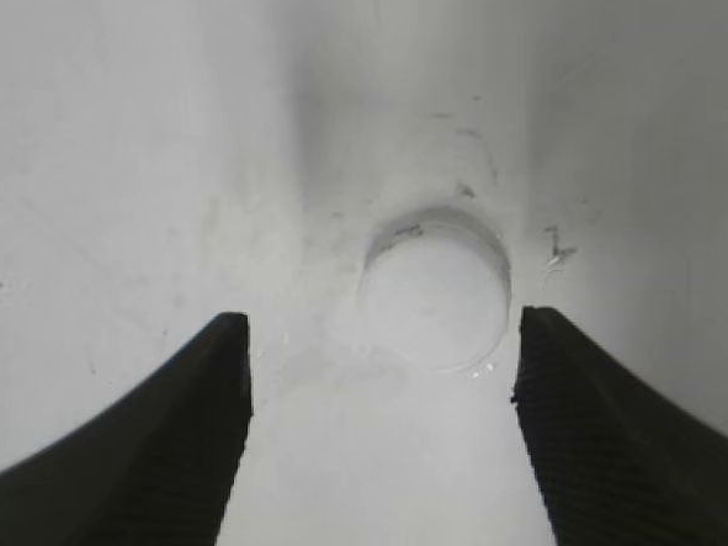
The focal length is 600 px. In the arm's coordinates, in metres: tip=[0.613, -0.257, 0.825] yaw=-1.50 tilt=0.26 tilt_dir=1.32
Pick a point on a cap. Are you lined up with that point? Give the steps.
Cap: pixel (435, 290)
Going straight down, the gripper lands at: (415, 284)
Error right in the image ≈ 0.005 m
Error up in the image ≈ -0.001 m
Image right, in the arm's axes = (cos(yaw), sin(yaw)) = (cos(-1.50), sin(-1.50)) = (0.071, -0.997)
Image up, in the arm's axes = (-sin(yaw), cos(yaw)) = (0.997, 0.071)
Move = error right × image right + error up × image up = 0.005 × (0.071, -0.997) + (-0.001) × (0.997, 0.071) = (-0.001, -0.005) m
New position = tip + move = (0.613, -0.257) + (-0.001, -0.005) = (0.612, -0.262) m
Distance to move = √((-0.001)² + (-0.005)²) = 0.005 m
Lined up (within 0.02 m)? 0.005 < 0.02, so yes
